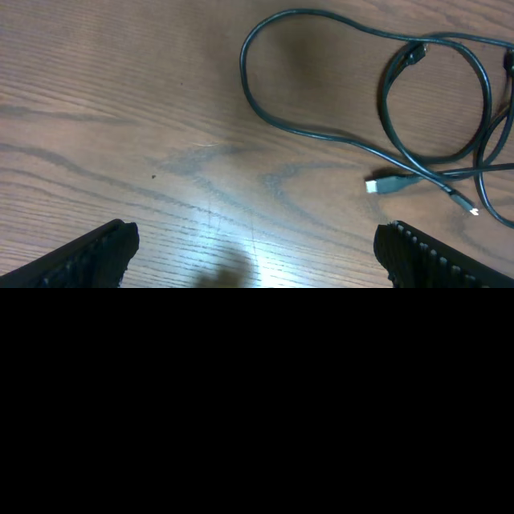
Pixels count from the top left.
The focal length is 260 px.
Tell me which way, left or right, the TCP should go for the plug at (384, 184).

Relative to my fingers, the plug at (384, 184) is on my right.

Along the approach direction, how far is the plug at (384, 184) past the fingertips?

Looking down the gripper's axis, the fingertips are behind the plug at (384, 184) by 162 mm.

